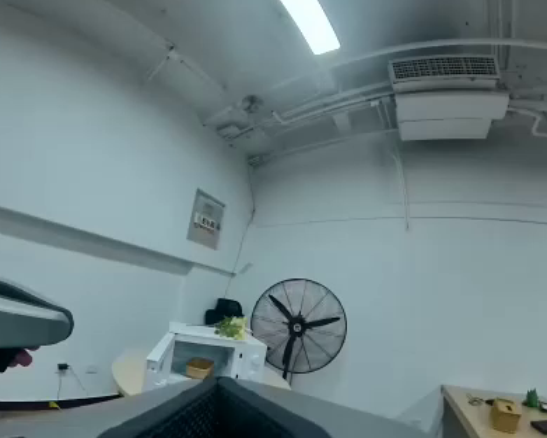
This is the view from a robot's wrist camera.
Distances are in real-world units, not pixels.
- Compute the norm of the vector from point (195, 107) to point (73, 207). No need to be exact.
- roughly 1.7 m
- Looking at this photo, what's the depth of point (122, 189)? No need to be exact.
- roughly 1.4 m
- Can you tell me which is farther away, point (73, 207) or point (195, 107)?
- point (195, 107)
